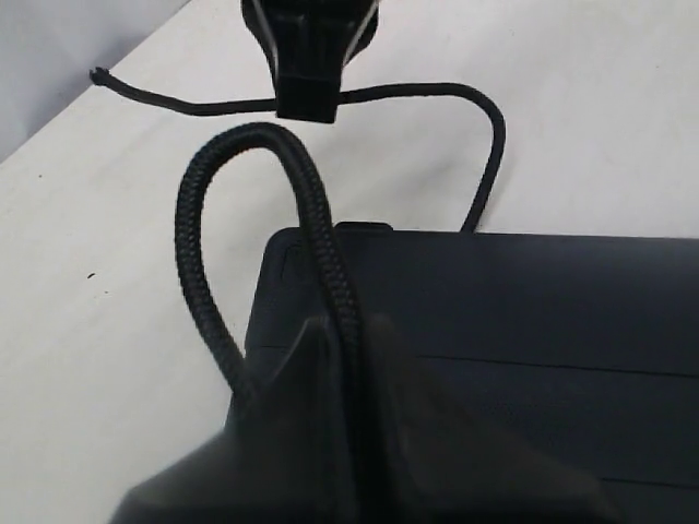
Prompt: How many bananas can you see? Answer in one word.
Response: Zero

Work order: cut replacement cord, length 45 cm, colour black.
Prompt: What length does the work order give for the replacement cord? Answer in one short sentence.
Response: The work order gives a length of 45 cm.

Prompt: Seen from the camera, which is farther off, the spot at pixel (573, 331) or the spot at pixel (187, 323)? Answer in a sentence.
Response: I'd go with the spot at pixel (187, 323).

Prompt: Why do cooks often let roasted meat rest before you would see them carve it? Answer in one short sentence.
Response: Resting helps the meat keep its juices when it is cut.

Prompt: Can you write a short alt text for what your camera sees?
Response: A black cord loops in front of a dark, flat object on a white surface.

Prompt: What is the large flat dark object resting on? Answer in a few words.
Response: A white surface

